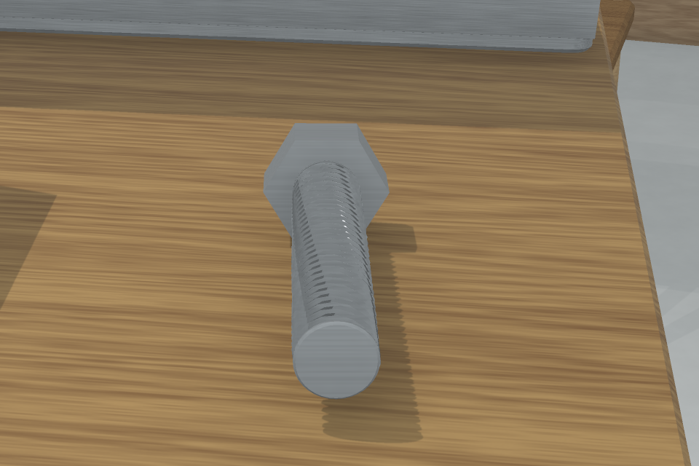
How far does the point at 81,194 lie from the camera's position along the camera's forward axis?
44.5 cm

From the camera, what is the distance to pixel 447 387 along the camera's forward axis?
0.334 meters

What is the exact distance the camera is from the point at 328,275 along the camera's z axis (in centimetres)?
33.1

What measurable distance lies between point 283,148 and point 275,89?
143mm

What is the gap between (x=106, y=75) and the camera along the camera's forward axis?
22.24 inches

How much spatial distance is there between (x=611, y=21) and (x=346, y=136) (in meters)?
1.629

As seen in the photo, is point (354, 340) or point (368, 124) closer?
point (354, 340)

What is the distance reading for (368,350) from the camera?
0.311 m

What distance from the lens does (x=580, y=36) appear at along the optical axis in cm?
60.1

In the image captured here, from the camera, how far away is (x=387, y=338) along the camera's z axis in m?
0.357

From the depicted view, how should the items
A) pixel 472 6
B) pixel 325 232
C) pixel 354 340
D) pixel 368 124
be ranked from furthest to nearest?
pixel 472 6 > pixel 368 124 > pixel 325 232 > pixel 354 340

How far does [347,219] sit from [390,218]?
0.066 m

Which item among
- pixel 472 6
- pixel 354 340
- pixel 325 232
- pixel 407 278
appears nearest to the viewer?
pixel 354 340

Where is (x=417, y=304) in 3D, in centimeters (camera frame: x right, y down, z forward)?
(1.8, 1.9, 37.6)

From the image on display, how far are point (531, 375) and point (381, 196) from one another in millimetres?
88

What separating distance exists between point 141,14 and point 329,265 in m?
0.304

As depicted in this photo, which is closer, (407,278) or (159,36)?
(407,278)

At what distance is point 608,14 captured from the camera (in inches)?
78.91

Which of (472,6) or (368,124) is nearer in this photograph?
(368,124)

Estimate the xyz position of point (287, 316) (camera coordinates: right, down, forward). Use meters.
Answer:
(-0.016, 0.022, 0.368)

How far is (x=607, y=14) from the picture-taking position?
2008mm

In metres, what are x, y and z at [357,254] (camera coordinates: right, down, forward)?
(0.002, 0.005, 0.348)

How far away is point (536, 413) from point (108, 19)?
35.2 centimetres
